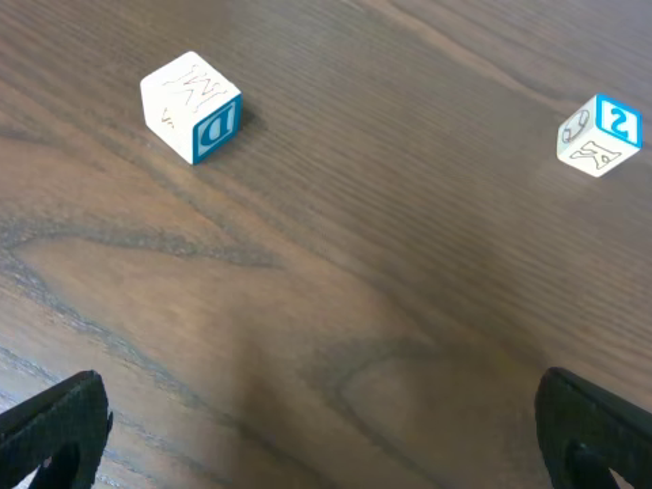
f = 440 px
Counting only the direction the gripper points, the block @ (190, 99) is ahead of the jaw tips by 11.2 cm.
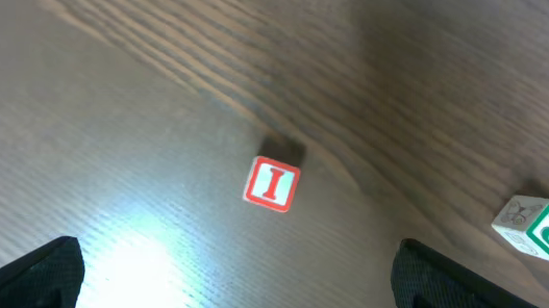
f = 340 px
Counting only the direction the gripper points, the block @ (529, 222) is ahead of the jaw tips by 10.1 cm.
